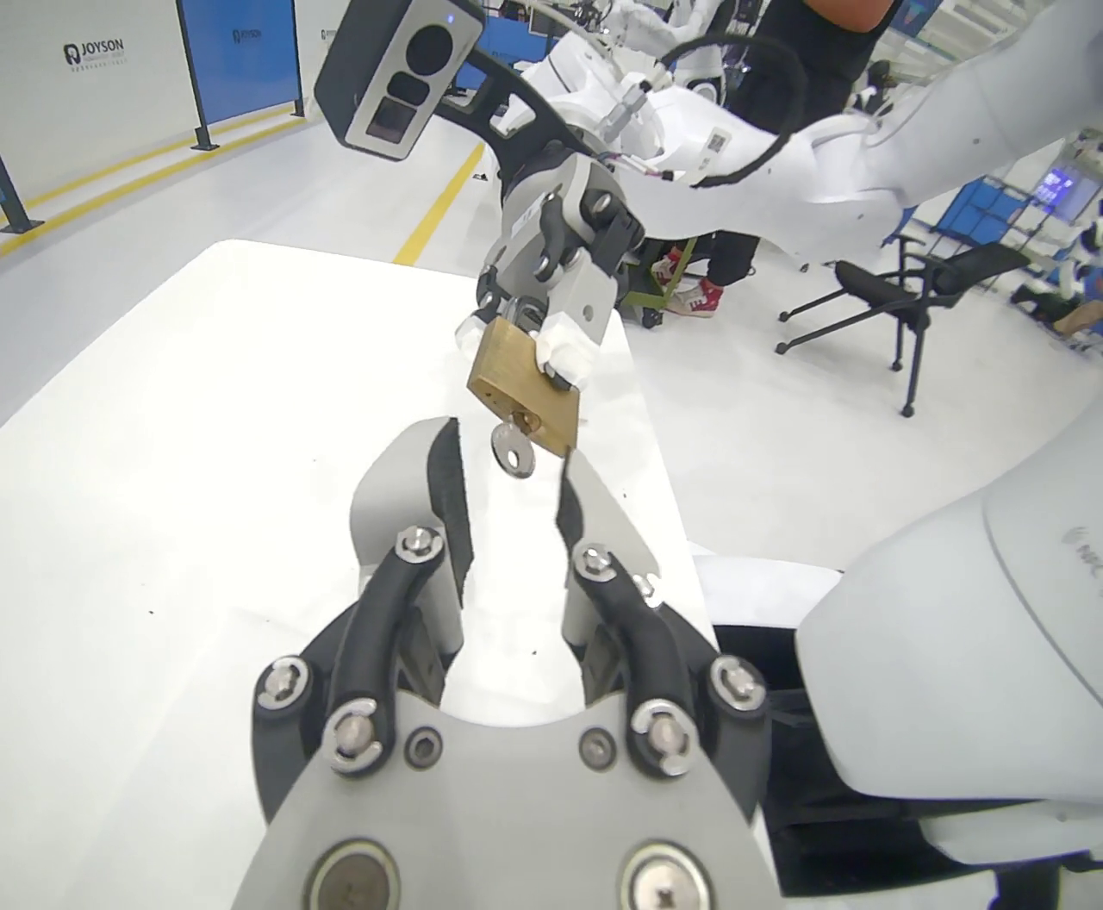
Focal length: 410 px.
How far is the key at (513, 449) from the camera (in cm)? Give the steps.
Real span ~ 1.8 cm
Edge pixels: (500, 424), (527, 477)
Span in pixels = sqrt((527 - 500)**2 + (477 - 424)**2) = 59 px
Depth = focal length * real span / span in pixels = 410 * 1.8 / 59 = 12.5 cm
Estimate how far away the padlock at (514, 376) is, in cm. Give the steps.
Real span ~ 4.3 cm
Edge pixels: (481, 349), (577, 428)
Span in pixels = sqrt((577 - 481)**2 + (428 - 349)**2) = 124 px
Depth = focal length * real span / span in pixels = 410 * 4.3 / 124 = 14.2 cm
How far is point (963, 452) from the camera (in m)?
1.771
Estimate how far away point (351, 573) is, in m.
0.287
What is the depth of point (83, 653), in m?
0.219
